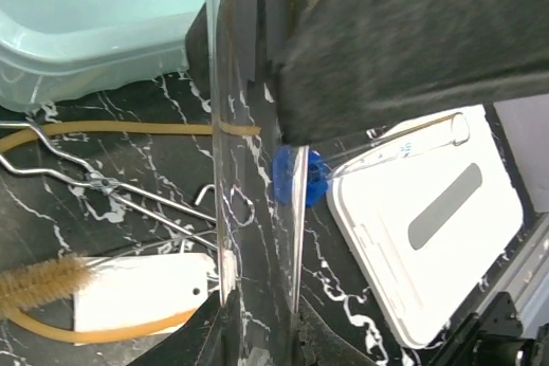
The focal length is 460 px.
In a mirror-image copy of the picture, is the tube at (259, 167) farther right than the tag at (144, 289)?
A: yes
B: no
B
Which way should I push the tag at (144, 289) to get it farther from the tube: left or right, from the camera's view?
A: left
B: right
A
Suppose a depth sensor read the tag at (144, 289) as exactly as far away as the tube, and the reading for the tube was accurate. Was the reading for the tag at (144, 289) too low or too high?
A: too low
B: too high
A
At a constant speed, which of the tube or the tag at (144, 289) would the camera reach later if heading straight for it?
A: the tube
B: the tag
B
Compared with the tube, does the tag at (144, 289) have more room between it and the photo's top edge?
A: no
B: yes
B
